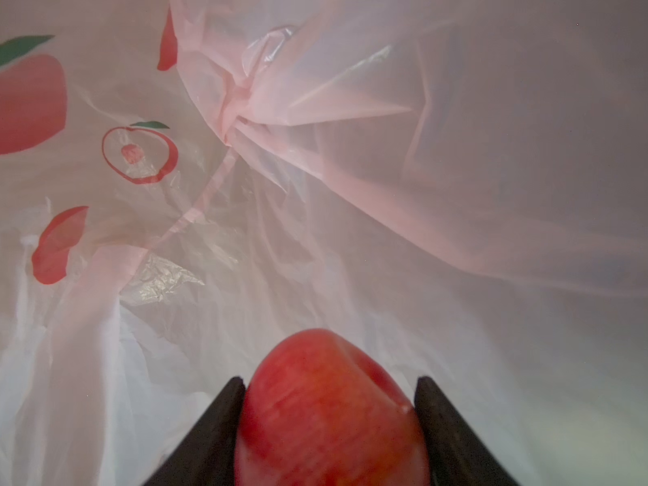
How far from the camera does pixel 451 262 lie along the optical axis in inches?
5.16

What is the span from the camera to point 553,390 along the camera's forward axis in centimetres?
10.9

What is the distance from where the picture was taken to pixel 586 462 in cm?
10.6

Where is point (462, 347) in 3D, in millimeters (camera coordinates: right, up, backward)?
(69, -49, -135)

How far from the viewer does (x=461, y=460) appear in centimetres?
6.3

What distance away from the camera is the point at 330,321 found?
20.6 cm

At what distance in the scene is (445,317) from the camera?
139mm

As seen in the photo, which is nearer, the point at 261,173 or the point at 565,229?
the point at 565,229

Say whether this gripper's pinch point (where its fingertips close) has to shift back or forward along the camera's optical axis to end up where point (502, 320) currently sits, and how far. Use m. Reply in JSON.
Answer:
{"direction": "forward", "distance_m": 0.023}

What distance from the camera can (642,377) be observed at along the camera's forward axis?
3.53 inches

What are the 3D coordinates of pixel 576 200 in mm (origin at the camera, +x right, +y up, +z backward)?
(91, 14, -94)

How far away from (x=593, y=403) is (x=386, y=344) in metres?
0.095

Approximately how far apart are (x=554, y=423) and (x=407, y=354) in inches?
2.70

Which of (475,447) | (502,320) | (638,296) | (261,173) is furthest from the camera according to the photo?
(261,173)

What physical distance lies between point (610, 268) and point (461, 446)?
8.0 centimetres

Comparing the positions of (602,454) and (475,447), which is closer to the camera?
(475,447)

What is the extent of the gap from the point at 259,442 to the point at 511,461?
12.9cm

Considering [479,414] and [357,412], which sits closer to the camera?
[357,412]

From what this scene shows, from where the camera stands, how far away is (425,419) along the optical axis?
8.2 cm

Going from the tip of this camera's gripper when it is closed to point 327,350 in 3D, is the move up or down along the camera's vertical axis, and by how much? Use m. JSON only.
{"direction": "up", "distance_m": 0.018}

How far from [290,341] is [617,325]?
4.48 inches

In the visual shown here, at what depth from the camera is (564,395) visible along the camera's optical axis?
0.107 m

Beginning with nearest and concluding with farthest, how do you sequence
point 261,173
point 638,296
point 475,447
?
point 475,447 → point 638,296 → point 261,173

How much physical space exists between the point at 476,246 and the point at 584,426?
7.6 centimetres

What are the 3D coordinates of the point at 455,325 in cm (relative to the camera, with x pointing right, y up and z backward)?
(6.6, -3.9, -13.5)

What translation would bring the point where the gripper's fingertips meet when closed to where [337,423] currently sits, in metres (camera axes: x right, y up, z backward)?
(0.000, 0.007, 0.029)

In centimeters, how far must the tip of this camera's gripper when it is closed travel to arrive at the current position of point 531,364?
8.7
